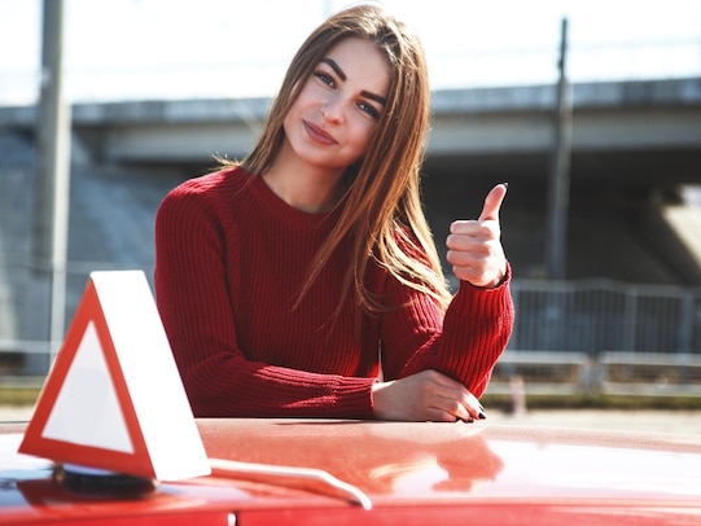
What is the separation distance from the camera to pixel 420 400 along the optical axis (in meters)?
2.42

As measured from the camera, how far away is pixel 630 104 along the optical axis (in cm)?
2700

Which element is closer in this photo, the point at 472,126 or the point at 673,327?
the point at 673,327

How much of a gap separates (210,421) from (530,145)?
90.9ft

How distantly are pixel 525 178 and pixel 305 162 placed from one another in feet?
119

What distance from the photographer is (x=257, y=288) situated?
2.70 meters

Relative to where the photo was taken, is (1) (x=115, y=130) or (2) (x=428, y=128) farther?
(1) (x=115, y=130)

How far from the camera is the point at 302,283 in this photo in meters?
2.72

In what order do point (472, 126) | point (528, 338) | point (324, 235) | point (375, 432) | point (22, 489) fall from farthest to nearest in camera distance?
point (472, 126) > point (528, 338) > point (324, 235) > point (375, 432) > point (22, 489)

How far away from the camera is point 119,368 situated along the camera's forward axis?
133 cm

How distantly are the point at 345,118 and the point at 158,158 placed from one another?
3048 cm

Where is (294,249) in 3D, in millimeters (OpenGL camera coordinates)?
(-132, 32, -2782)

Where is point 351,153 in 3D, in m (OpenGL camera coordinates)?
(0.00, 0.27, -2.89)

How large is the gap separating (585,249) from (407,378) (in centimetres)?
3426

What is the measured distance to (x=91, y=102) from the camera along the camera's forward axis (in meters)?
32.2

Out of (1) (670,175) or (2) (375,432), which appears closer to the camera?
(2) (375,432)

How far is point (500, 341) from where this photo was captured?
2503 millimetres

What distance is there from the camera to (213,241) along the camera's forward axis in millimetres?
2689

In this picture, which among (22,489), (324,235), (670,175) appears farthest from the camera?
(670,175)

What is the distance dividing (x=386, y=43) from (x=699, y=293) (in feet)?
62.9

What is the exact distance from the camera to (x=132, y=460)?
4.29ft

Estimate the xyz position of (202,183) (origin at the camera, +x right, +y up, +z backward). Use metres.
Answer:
(-0.36, 0.19, -2.83)

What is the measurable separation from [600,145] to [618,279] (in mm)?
6780
